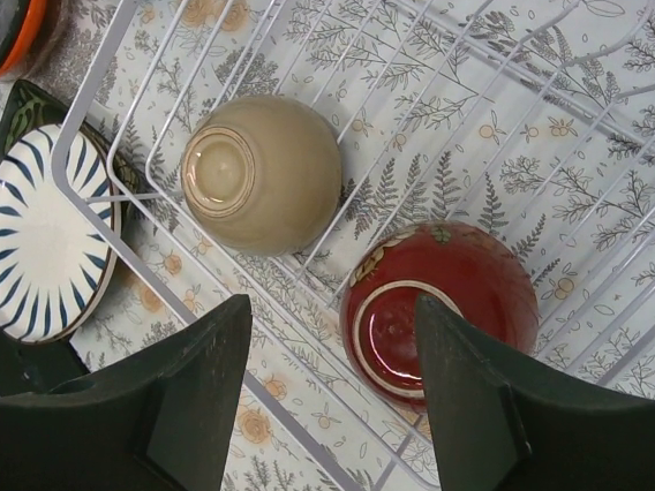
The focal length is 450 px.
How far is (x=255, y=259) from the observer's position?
0.36 metres

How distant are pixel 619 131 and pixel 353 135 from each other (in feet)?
0.54

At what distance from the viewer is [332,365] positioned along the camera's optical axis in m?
0.34

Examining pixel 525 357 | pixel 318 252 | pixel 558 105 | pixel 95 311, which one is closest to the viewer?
pixel 525 357

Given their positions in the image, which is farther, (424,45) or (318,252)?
(318,252)

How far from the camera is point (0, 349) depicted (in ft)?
1.67

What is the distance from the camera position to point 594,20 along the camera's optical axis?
25.7 cm

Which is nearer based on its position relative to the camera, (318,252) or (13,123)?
(318,252)

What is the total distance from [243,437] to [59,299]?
207 mm

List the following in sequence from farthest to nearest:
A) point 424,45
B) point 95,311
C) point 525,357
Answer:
point 95,311 → point 424,45 → point 525,357

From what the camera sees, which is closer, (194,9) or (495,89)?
(495,89)

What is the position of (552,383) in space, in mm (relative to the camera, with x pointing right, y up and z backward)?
(38, -23, -76)

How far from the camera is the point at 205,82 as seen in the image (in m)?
0.38

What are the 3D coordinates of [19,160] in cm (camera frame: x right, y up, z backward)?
(-30.4, 8.4, -44.8)

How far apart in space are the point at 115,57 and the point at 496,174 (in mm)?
355

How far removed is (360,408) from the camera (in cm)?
32.7

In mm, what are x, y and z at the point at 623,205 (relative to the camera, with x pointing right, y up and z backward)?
(170, 23, -254)

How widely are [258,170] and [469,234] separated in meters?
0.12

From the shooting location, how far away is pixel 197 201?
10.79 inches

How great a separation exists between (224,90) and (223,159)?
11.6 centimetres

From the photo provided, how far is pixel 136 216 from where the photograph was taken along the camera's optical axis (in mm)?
414

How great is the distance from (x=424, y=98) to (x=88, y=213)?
0.23m

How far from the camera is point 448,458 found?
0.343ft
